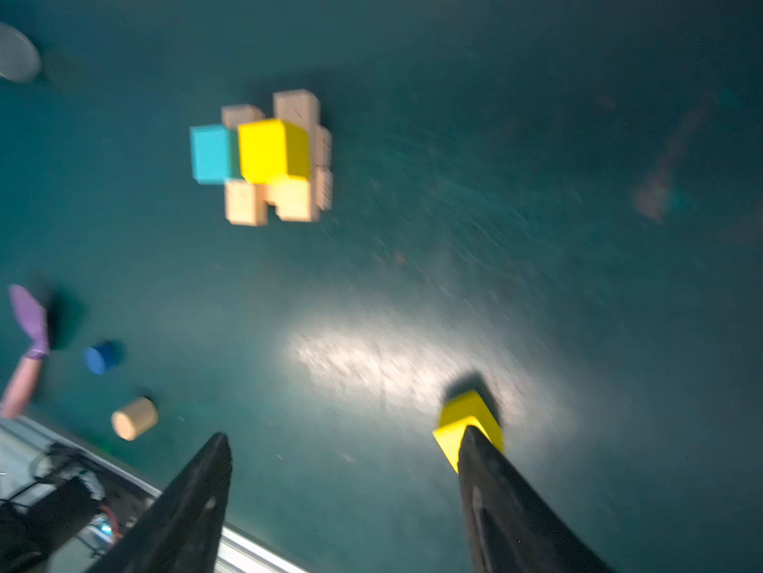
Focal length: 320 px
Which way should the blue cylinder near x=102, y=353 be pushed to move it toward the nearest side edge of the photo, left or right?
left
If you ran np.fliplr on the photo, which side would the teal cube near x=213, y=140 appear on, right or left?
right
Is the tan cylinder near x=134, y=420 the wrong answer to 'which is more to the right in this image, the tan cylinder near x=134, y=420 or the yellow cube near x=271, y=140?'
yes
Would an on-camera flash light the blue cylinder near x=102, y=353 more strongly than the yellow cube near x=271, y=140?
no
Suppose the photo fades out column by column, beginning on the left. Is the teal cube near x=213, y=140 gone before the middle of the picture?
yes
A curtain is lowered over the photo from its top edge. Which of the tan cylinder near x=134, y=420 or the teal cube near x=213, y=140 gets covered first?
the teal cube
